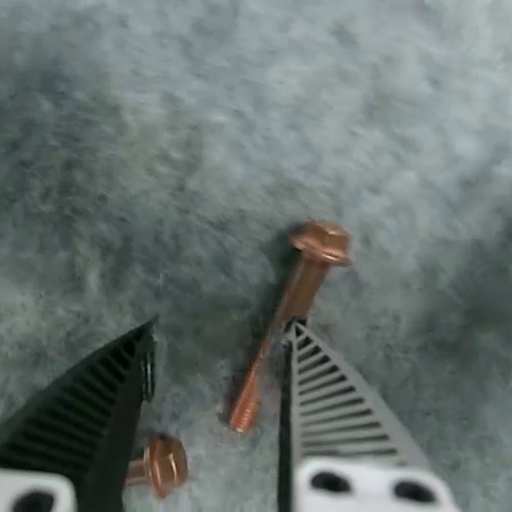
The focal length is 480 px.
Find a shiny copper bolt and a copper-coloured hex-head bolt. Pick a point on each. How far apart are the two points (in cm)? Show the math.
Shiny copper bolt: pixel (321, 242), depth ≈ 13.9 cm
Copper-coloured hex-head bolt: pixel (160, 469), depth ≈ 14.9 cm
Difference across the image ≈ 8.4 cm
Depth difference = 14.9 - 13.9 = 1.0 cm
Straight-line distance = √(difference across the image² + depth difference²) = √(8.4² + 1.0²) = 8.5 cm
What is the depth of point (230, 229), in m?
0.151
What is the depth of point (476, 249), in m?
0.142
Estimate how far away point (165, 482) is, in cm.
14.9
